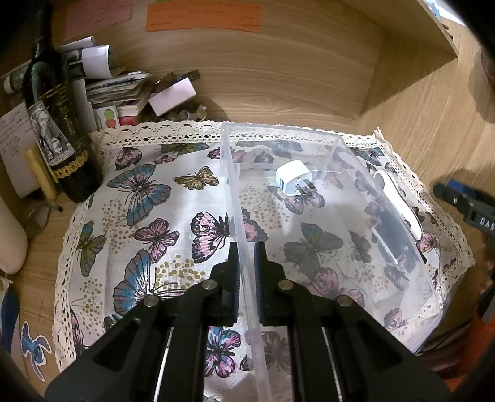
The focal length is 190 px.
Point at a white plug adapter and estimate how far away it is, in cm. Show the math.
Position in the image: (292, 182)
Opposite edges: (284, 164), (301, 188)
Apparent size = √((301 - 284)² + (188 - 164)²) = 29 px
Real size ≈ 3.8 cm
Distance = focal length · real size / apparent size = 190 · 3.8 / 29 = 24.9 cm
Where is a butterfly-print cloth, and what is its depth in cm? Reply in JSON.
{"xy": [148, 216], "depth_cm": 19.2}
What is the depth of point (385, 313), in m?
0.143
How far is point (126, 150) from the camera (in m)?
0.238
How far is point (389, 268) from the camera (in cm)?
18.2
